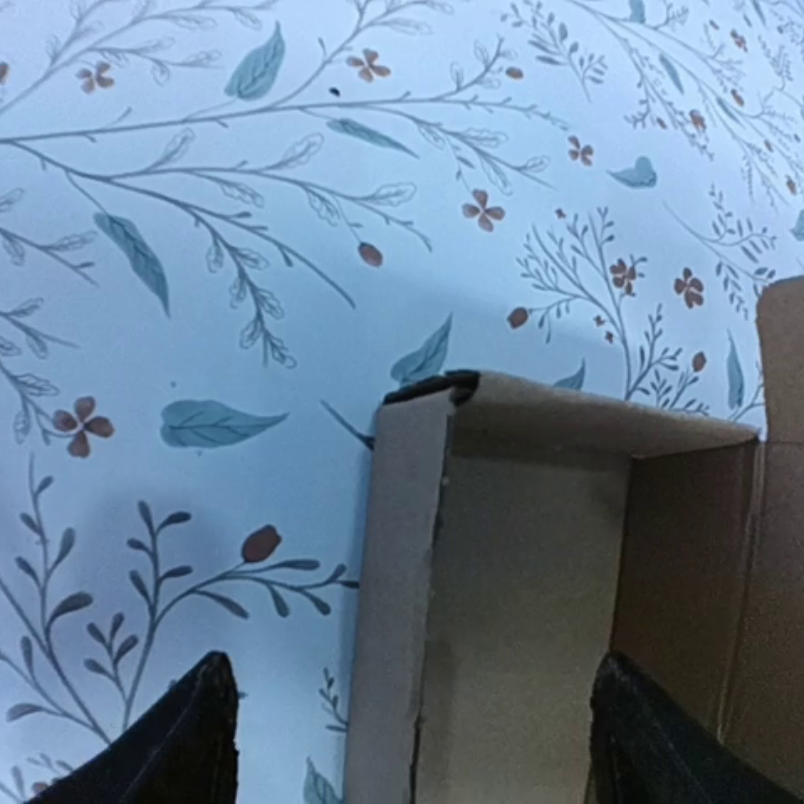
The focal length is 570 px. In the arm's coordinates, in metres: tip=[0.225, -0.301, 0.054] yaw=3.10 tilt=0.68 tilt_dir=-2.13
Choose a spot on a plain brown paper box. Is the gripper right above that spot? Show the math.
Plain brown paper box: pixel (551, 527)
Where the gripper would land: (388, 664)
Gap right in the image ≈ 0.065 m
Gap up in the image ≈ 0.023 m
Image right, in the arm's axes = (cos(yaw), sin(yaw)) = (cos(3.10), sin(3.10)) = (-0.999, 0.042)
Image up, in the arm's axes = (-sin(yaw), cos(yaw)) = (-0.042, -0.999)
Move = gap right × image right + gap up × image up = 0.065 × (-0.999, 0.042) + 0.023 × (-0.042, -0.999) = (-0.066, -0.020) m
Target = tip + move = (0.225, -0.301) + (-0.066, -0.020) = (0.159, -0.321) m
Length of the move = √((-0.066)² + (-0.020)²) = 0.069 m
Lined up (within 0.02 m)? 0.069 ≥ 0.02, so no
